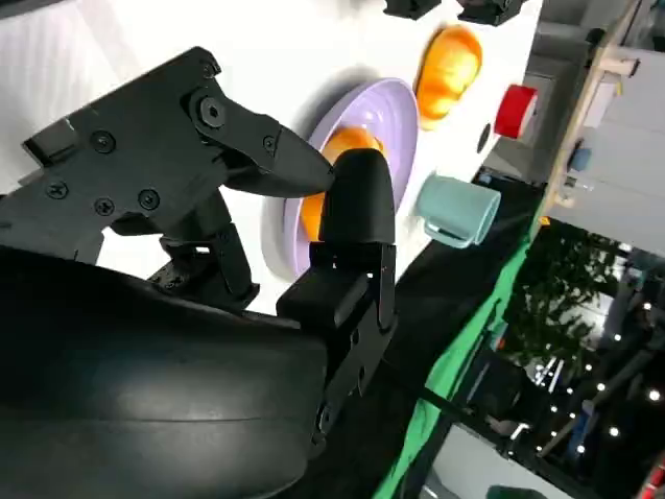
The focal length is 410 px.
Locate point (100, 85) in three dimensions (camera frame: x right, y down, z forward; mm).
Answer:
(-97, -69, 170)

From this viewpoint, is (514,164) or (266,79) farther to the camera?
(514,164)

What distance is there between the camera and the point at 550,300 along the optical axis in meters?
3.60

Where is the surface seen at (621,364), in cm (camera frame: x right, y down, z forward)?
(263.0, 105.3, 366.8)

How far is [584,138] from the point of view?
206.7 cm

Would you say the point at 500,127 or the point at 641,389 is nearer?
the point at 500,127

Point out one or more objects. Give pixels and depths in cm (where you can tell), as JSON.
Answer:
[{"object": "bread", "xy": [349, 144]}, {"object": "plate", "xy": [396, 102], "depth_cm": 37.6}]

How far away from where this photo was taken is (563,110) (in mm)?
2004

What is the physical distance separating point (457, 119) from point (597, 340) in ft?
13.35

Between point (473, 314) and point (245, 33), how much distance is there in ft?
2.92

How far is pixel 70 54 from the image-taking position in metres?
0.16

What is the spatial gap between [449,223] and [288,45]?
1.221 feet

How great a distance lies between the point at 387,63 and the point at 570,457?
4422mm

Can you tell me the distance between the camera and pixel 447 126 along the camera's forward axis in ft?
1.82

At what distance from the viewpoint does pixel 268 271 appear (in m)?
0.33

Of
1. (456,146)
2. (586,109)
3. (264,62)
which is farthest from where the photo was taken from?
(586,109)

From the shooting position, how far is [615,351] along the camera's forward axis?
12.189ft

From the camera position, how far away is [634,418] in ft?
11.65
